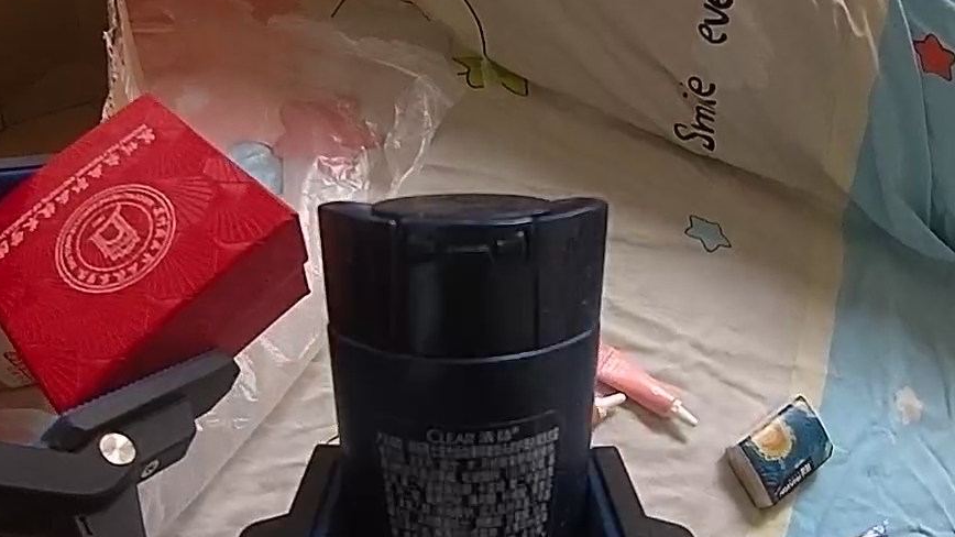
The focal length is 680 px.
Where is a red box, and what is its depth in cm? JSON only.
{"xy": [141, 254], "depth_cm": 13.6}
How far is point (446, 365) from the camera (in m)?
0.088
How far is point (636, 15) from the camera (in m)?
0.422
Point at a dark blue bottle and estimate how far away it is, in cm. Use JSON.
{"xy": [464, 304], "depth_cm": 8.6}
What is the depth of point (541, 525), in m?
0.097
